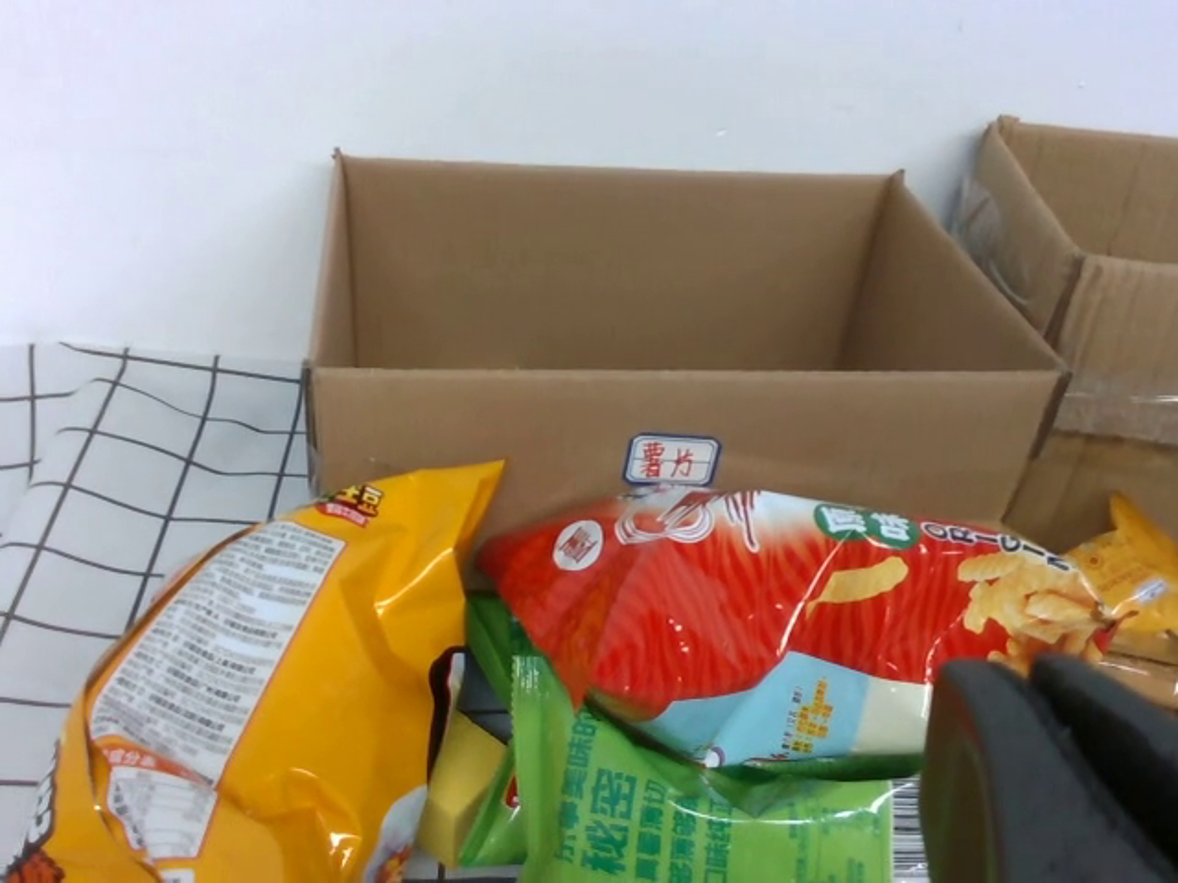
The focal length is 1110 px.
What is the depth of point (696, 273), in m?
0.637
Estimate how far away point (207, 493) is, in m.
0.583
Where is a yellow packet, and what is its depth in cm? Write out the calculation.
Pixel: (254, 736)
Endpoints: (117, 645), (449, 712)
Apparent span = √((449 − 117)² + (712 − 645)²) = 339 px
Actual span ≈ 11.3 cm
Distance = focal length × actual span / apparent span = 1110 × 11.3 / 339 = 37.0 cm
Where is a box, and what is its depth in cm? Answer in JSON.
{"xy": [591, 326], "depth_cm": 65.1}
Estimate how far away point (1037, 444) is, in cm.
47.8
